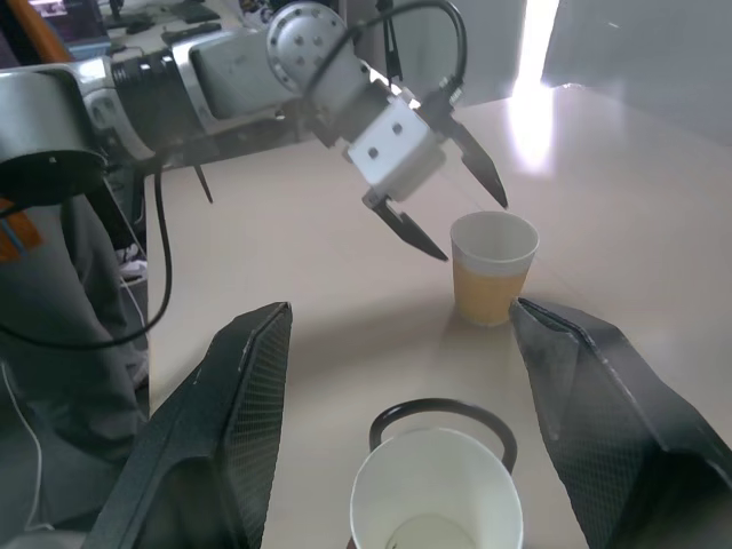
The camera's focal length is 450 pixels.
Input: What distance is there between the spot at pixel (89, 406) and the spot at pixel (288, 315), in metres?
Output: ~0.913m.
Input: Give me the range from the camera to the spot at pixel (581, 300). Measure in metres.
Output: ~0.428m.
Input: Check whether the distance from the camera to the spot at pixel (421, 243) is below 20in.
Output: Yep.
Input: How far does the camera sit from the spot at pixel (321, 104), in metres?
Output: ~0.290m.
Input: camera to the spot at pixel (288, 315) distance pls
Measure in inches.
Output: ~3.8in.
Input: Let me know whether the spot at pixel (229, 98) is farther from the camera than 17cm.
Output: Yep.
